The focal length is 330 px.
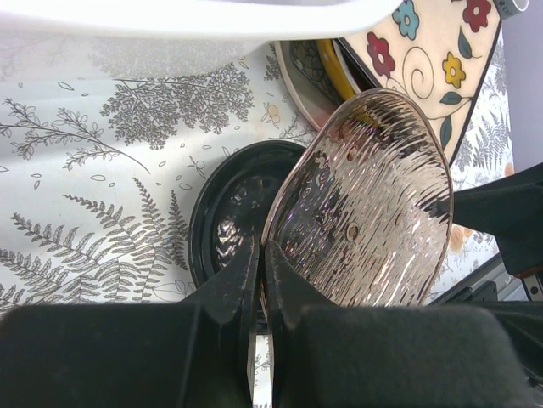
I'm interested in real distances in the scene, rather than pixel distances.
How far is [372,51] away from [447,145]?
0.123m

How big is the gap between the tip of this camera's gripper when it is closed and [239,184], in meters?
0.096

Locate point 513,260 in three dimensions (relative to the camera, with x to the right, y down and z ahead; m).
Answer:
(0.198, 0.042, 0.262)

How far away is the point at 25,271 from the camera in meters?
0.195

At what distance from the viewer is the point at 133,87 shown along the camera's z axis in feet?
0.748

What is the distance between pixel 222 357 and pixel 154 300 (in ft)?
0.664

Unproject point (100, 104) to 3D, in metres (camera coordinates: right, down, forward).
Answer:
(-0.108, -0.067, 0.216)

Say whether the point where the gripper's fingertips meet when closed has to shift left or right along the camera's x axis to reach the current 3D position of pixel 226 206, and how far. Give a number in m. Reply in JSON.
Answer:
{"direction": "left", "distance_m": 0.026}

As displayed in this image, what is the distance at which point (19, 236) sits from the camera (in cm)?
19.3

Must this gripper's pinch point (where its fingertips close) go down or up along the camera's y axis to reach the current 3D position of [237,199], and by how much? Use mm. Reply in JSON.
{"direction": "up", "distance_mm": 24}

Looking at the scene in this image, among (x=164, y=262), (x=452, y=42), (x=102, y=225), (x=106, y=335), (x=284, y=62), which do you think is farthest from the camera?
(x=452, y=42)

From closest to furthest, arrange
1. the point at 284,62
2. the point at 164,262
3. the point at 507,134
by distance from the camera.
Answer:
the point at 164,262 < the point at 284,62 < the point at 507,134

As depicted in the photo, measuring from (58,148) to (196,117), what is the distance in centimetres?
9.6

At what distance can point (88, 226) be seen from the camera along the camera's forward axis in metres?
0.213

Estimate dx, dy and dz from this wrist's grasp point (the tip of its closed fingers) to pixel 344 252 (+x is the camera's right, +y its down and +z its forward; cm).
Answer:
(4.7, 0.8, 3.9)

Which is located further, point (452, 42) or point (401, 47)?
point (452, 42)

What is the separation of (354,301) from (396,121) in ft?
0.348

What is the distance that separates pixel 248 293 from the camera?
91 millimetres

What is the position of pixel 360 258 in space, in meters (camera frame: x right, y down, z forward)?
(0.056, 0.030, 0.196)

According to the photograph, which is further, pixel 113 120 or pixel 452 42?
pixel 452 42

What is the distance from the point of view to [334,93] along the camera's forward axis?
0.300m

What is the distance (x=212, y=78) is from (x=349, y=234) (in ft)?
0.536

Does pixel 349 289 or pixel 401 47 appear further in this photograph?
pixel 401 47

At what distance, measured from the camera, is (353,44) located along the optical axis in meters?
0.238

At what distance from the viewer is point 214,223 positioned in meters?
0.225

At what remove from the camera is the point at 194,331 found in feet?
0.130

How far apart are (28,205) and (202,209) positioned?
0.102 meters
